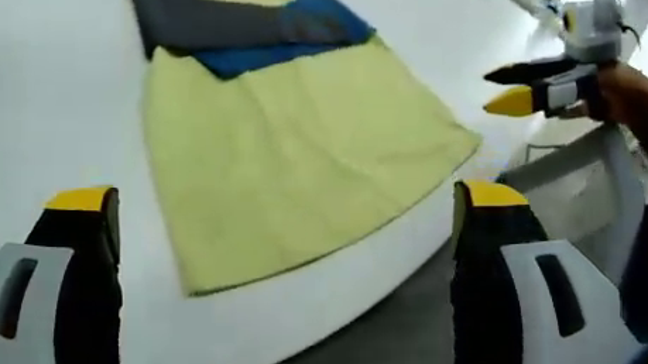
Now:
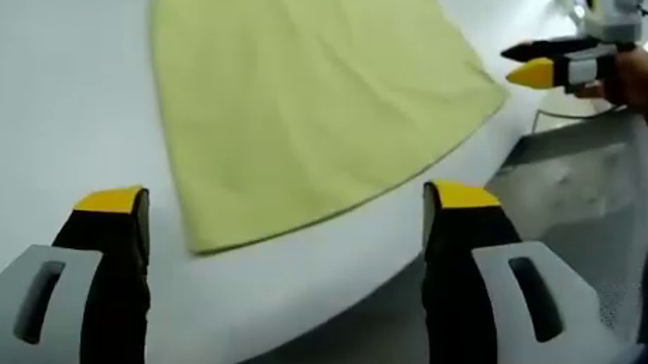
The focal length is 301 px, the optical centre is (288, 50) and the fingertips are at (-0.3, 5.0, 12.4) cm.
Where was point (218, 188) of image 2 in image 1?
[207, 244]
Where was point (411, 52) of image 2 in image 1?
[377, 120]
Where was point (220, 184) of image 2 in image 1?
[209, 241]
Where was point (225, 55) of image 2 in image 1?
[206, 144]
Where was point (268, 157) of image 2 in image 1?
[248, 220]
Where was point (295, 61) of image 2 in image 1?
[267, 143]
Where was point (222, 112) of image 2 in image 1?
[207, 189]
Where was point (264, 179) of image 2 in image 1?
[246, 237]
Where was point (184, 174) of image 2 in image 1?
[178, 237]
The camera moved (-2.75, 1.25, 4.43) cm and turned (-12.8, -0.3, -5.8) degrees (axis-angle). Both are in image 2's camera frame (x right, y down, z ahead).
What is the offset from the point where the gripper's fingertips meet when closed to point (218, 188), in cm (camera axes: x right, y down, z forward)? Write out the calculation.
Same point in image 1: (207, 244)
Lens distortion: too large to triangulate
Depth by eye ≈ 14.5 cm
Right of the camera ≈ -3.7 cm
Down from the camera ≈ 7.3 cm
From the fingertips = (right, down, depth) - fingertips = (-3.7, 7.3, 14.5) - (-0.3, 5.0, 12.4) = (-3.4, 2.3, 2.1) cm
Between the fingers? no
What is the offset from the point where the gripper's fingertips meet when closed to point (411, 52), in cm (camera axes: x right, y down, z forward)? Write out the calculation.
Same point in image 1: (377, 120)
Lens distortion: too large to triangulate
Depth by eye ≈ 28.2 cm
Right of the camera ≈ 12.2 cm
Down from the camera ≈ 0.2 cm
From the fingertips = (right, down, depth) - fingertips = (12.2, 0.2, 28.2) - (-0.3, 5.0, 12.4) = (12.5, -4.8, 15.8) cm
Between the fingers? no
